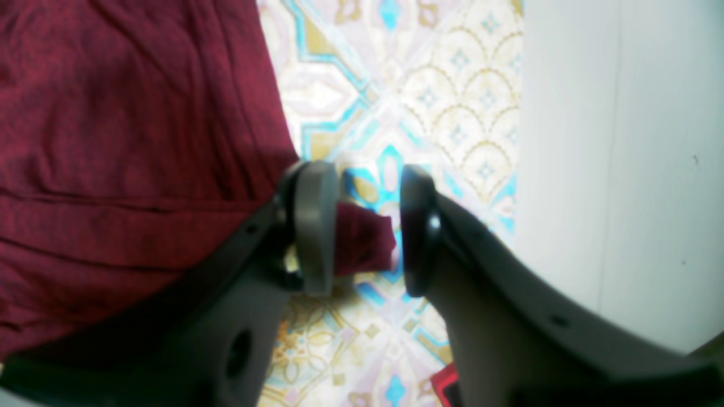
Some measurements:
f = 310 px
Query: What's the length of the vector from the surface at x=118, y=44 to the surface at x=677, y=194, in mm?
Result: 379 mm
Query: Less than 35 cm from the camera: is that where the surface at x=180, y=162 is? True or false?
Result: True
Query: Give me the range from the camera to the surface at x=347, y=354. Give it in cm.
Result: 17.6 cm
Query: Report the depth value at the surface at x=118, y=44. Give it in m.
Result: 0.128 m
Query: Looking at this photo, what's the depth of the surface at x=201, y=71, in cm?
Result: 13.8 cm
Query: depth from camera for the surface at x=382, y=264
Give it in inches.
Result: 6.8 in
